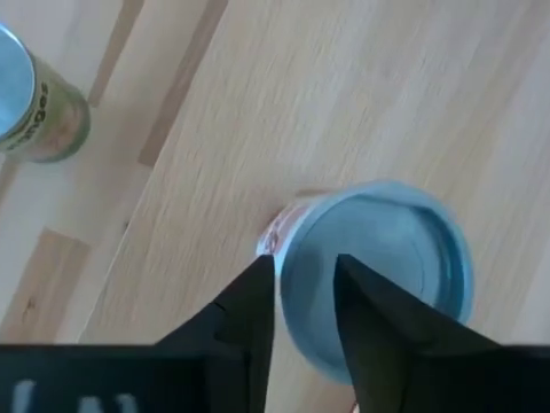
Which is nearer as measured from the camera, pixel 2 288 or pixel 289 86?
pixel 289 86

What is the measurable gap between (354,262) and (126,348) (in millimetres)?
72

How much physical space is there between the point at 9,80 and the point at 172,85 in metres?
0.121

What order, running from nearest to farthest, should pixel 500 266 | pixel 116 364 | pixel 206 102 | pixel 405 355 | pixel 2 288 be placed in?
pixel 116 364, pixel 405 355, pixel 206 102, pixel 500 266, pixel 2 288

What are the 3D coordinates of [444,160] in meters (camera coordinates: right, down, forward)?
(0.079, -0.022, 0.175)

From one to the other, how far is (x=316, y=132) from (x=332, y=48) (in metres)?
0.038

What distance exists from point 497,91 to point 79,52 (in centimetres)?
27.7

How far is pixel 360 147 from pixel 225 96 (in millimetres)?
64

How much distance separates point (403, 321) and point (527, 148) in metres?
0.162

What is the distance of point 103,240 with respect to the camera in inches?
11.06

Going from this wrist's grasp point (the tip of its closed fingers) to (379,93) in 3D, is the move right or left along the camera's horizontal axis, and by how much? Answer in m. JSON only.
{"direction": "right", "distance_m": 0.039}

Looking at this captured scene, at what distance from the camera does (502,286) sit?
18.6 cm

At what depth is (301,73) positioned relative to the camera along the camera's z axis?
16.3cm

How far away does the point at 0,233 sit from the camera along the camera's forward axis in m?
0.266

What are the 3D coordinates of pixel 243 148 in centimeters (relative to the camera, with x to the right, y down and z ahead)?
(-1.4, -2.5, 15.9)

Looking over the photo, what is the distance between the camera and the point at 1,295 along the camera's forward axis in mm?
267

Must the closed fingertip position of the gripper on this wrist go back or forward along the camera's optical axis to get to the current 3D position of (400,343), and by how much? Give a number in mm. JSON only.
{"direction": "back", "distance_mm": 47}

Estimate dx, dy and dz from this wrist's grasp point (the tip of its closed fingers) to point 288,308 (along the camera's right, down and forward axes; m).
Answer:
(-0.005, 0.011, 0.001)

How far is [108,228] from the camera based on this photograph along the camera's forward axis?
0.281 metres

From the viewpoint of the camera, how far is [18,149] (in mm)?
214

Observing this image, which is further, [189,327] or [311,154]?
[311,154]

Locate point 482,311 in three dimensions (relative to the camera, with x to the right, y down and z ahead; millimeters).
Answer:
(103, 52, 184)

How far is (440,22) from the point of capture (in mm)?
173

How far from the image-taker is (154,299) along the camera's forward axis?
15.3 cm

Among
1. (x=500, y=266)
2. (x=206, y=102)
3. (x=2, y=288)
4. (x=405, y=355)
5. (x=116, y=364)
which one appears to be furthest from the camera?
(x=2, y=288)

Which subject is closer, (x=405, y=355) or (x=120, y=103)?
(x=405, y=355)

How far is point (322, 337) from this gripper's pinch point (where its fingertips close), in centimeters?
2.2
